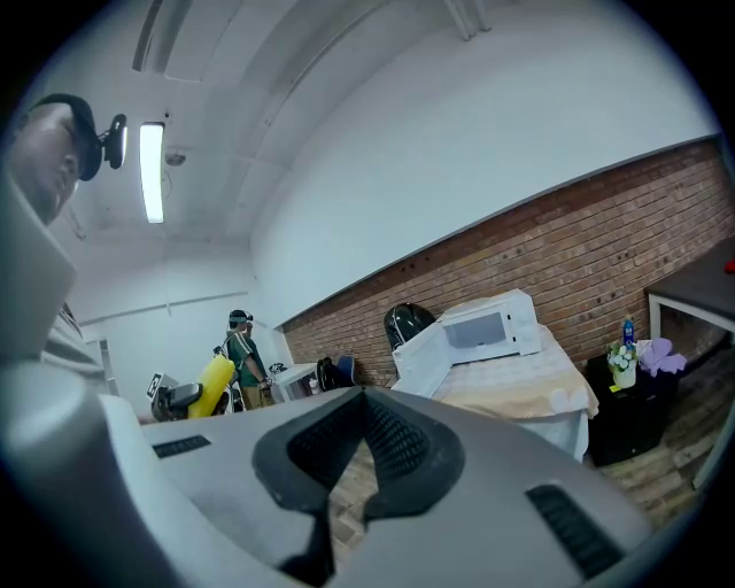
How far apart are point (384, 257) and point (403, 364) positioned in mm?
756

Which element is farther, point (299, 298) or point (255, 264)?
point (255, 264)

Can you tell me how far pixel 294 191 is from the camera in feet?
5.514

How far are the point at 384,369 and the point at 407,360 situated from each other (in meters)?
0.964

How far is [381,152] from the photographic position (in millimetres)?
1013

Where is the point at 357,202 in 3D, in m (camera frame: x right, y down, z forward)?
(-0.083, -0.709, 1.205)

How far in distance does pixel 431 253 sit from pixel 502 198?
527mm

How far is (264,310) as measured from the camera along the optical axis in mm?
2560

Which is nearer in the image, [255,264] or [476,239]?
[476,239]

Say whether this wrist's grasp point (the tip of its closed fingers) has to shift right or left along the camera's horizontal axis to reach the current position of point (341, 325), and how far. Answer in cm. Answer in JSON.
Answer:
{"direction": "left", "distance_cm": 26.4}

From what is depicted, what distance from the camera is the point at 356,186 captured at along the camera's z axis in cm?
118.8

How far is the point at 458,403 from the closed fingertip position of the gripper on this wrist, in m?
0.607

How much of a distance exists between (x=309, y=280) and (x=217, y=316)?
1657 mm

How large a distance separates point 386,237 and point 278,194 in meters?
1.775

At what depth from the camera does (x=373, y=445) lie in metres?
0.088

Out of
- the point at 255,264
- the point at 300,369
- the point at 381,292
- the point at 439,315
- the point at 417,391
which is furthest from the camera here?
the point at 255,264

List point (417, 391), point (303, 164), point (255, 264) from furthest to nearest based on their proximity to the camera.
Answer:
point (255, 264), point (303, 164), point (417, 391)

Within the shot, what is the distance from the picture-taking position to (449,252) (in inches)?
39.73

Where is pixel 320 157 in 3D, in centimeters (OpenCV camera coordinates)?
(-45.7, -133.5, 137.2)

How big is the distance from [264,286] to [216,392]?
2637 mm

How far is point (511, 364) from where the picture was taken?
57.0cm

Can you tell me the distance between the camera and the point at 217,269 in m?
2.197

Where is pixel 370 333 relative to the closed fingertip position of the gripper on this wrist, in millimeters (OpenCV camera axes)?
(21, 262, 1388)

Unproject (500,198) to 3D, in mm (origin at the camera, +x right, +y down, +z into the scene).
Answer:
(656, -497, 678)

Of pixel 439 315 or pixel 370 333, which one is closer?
pixel 439 315

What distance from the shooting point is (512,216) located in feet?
2.462

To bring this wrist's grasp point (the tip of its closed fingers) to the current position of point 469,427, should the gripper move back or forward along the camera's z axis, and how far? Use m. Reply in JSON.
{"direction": "back", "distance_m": 0.050}
